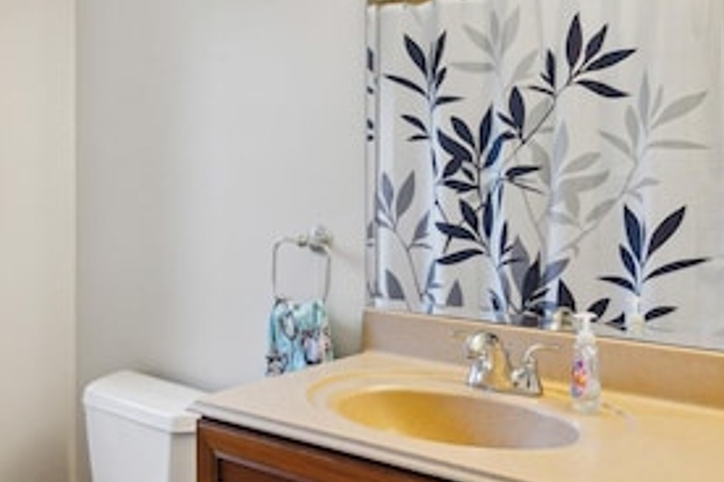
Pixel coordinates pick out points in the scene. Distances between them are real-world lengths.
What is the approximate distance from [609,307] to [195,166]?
115cm

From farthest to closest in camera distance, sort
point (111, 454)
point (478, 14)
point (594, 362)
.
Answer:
point (111, 454) → point (478, 14) → point (594, 362)

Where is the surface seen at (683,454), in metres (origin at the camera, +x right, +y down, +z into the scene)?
(0.47, 0.31, 1.29)

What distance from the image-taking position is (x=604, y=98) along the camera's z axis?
163cm

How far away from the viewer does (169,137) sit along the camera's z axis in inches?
90.7

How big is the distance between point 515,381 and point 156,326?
3.79 ft

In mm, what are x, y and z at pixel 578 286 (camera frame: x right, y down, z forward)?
(421, 86, 1691)

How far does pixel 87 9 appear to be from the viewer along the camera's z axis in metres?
2.49

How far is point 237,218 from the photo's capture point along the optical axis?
217 cm

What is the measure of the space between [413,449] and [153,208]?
1339 millimetres

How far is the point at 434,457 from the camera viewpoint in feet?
4.10

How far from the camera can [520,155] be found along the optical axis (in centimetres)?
175

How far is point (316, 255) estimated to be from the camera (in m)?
2.03

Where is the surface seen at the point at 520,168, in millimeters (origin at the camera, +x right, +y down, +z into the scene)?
(324, -153, 1752)

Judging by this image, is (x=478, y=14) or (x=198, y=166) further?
(x=198, y=166)

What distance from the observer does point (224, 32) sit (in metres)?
2.15

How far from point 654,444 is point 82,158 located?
1.88 m

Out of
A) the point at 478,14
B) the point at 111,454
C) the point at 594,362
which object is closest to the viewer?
the point at 594,362

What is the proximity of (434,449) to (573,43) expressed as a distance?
86cm

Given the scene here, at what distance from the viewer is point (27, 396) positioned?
2.49 metres

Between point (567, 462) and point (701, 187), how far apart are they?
1.98 feet

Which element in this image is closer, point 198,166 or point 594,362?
point 594,362
